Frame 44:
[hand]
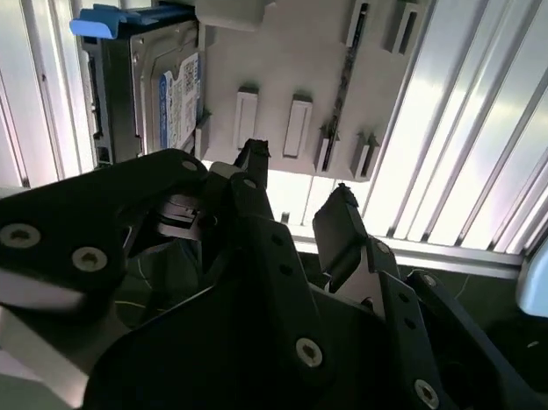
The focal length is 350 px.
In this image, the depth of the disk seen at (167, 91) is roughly 20.2 centimetres.
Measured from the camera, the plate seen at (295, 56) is 28.5 centimetres away.
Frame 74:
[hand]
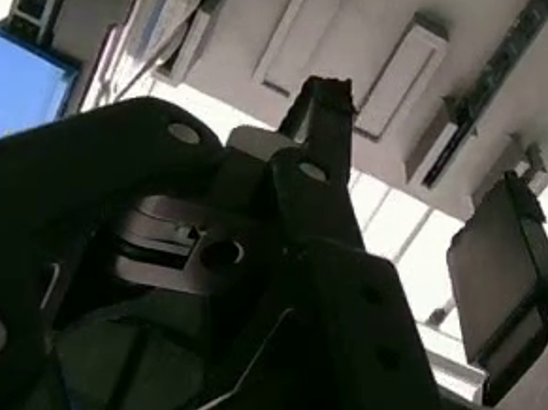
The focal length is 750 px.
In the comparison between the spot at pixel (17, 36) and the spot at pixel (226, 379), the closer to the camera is the spot at pixel (226, 379).
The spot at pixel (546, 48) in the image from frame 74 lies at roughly 30.4 centimetres from the camera.
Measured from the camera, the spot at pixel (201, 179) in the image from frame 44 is 10.5 centimetres away.
